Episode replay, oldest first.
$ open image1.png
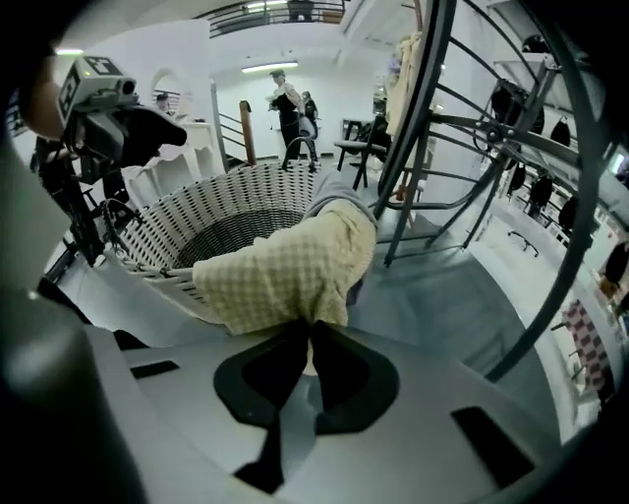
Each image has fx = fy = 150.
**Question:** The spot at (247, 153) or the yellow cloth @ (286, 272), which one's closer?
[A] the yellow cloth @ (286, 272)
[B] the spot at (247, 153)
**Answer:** A

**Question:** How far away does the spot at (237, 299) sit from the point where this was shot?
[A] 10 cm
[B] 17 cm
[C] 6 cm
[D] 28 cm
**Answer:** A

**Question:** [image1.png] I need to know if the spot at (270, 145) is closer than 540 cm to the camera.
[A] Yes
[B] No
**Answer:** A

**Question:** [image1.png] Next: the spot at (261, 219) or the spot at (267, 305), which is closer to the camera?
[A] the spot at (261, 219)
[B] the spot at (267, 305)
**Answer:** B

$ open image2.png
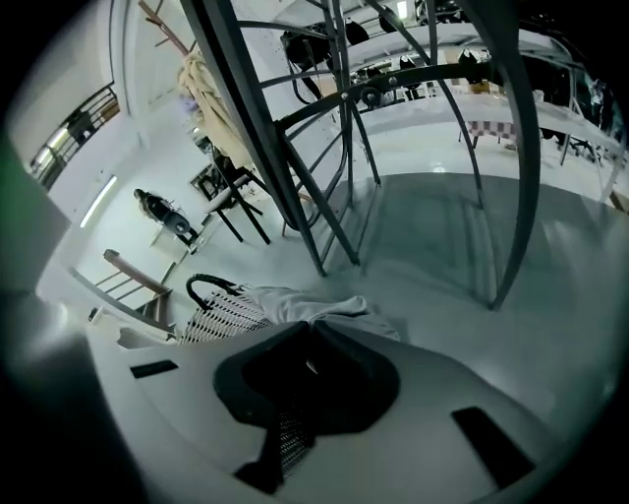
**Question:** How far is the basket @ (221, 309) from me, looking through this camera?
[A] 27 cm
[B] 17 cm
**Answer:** A

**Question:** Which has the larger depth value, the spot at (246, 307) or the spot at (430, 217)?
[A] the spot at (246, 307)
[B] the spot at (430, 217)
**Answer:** B

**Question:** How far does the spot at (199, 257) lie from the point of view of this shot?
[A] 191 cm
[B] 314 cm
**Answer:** A

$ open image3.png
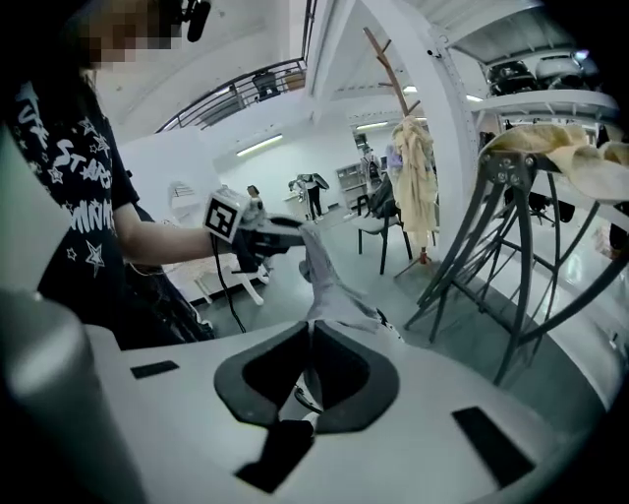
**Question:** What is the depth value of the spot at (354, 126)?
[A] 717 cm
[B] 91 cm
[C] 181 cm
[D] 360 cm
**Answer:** D

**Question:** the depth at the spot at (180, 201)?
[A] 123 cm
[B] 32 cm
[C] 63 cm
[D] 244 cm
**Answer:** A

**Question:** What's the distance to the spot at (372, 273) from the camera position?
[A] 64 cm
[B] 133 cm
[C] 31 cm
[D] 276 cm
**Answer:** B

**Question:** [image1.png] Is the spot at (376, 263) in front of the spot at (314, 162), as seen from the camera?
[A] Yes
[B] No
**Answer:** B

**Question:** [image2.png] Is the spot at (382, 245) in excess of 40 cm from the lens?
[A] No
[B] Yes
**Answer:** B

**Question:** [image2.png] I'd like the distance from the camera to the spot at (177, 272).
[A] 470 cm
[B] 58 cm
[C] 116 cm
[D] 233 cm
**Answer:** D

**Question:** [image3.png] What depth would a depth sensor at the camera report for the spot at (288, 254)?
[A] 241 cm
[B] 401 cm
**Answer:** A

